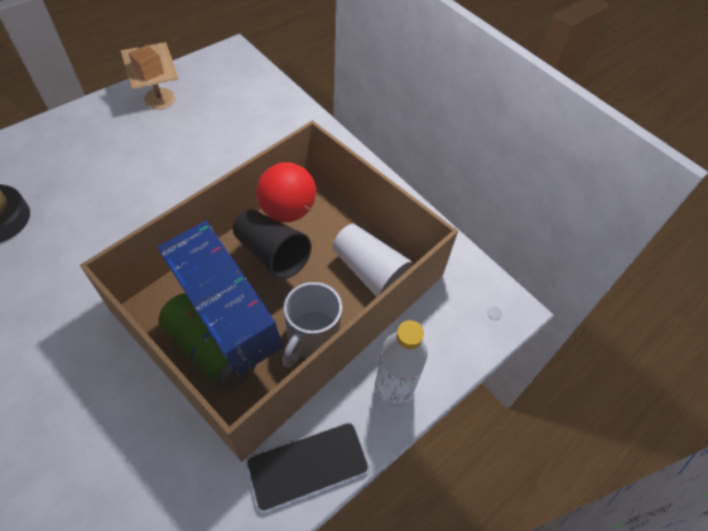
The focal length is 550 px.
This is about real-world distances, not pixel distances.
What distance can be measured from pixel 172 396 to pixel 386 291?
0.318 metres

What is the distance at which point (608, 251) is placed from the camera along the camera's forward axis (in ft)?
3.447

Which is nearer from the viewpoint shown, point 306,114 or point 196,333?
point 196,333

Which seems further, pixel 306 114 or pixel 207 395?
pixel 306 114

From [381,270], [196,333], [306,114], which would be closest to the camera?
[196,333]

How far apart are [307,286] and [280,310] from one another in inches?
3.48

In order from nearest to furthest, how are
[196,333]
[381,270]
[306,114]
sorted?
[196,333] → [381,270] → [306,114]

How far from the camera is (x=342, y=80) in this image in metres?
1.470

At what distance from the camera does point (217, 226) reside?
86.2 cm

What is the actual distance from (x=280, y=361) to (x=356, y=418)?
0.131m

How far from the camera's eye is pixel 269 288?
839 mm

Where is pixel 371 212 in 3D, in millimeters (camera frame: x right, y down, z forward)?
(29, -87, 902)

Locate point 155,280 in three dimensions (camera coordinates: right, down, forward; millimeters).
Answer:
(-296, 22, 836)

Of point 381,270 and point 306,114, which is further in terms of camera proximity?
point 306,114

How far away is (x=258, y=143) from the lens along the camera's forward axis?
1.007m

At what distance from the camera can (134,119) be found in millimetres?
1024

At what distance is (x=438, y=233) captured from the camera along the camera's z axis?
2.621ft

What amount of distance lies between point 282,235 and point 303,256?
2.46 inches

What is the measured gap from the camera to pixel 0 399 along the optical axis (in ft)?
2.407

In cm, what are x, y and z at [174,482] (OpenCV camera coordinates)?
(-21.9, 26.5, 68.8)

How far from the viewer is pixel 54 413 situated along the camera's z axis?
2.386ft

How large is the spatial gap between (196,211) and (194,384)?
0.243 meters

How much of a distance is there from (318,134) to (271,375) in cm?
38.0
